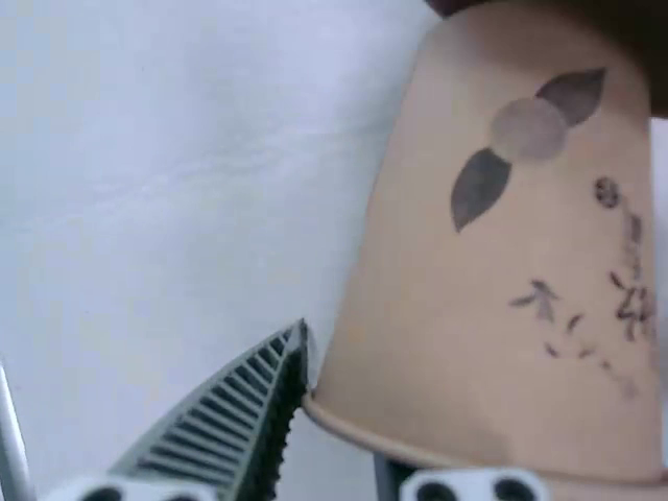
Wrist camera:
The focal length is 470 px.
1. Find the distance between the surface at [148, 85] and the camera. Tell me briefly.
Close to 19.6cm.
2. Tell me the distance from the viewpoint to the surface at [101, 395]. Tell me briefly.
About 24.5cm from the camera.
3. I need the actual distance from the surface at [15, 323] to the surface at [44, 153], not the on-screen one. Tell me briefly.
~10.5cm
4. What's the camera's distance to the surface at [167, 376]? Tell me briefly.
Around 22.0cm.
5. Does the surface at [181, 140] or the surface at [44, 153] sit farther from the camera? Tell me briefly.
The surface at [44, 153] is farther.
6. Tell me if the surface at [230, 299] is beyond 8.6cm from the camera. Reply YES or NO.
YES.
